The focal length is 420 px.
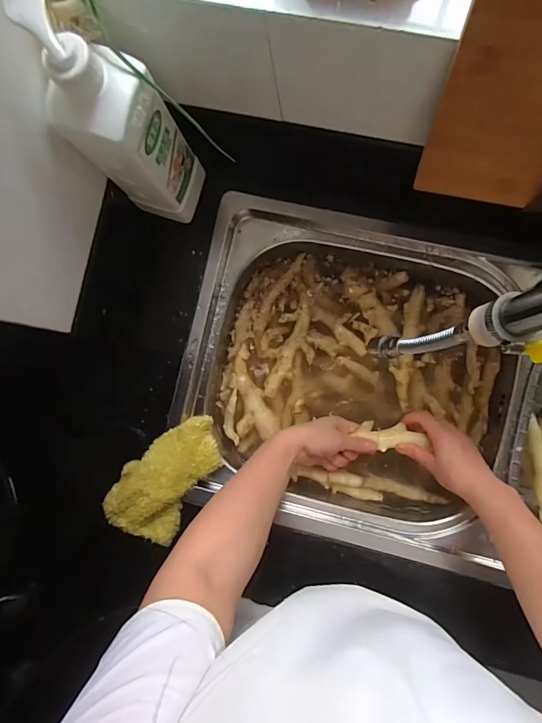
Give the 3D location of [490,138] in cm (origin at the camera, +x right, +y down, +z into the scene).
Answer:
(19.7, -19.8, 36.8)

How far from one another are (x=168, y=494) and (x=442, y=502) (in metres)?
0.37

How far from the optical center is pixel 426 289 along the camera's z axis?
23.31 inches

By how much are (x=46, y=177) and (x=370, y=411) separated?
47.6cm

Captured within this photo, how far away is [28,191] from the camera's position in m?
0.41

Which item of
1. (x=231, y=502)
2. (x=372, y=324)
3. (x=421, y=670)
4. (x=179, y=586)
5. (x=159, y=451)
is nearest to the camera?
(x=421, y=670)

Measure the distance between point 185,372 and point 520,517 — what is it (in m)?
0.42

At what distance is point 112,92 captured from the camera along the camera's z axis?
1.201 feet

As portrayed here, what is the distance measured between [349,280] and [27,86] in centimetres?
41.4

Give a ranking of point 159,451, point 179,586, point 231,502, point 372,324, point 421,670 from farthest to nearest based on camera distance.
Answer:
point 372,324 > point 159,451 > point 231,502 > point 179,586 > point 421,670

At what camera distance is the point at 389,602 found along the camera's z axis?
1.463 feet

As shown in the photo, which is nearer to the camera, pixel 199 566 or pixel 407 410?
pixel 199 566

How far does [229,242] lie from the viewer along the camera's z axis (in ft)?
1.89

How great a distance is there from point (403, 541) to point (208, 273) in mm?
429

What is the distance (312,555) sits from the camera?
0.53m

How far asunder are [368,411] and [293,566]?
0.753ft

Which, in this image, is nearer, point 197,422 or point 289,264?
point 197,422

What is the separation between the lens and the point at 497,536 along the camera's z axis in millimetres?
437

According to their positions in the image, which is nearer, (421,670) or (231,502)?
(421,670)

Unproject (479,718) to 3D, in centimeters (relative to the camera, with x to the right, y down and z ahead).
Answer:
(14.5, 24.7, 28.3)

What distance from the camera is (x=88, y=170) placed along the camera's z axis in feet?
1.54

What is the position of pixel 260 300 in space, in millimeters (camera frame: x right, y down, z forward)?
(-14, -89, 622)

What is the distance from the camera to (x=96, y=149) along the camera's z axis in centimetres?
42.1
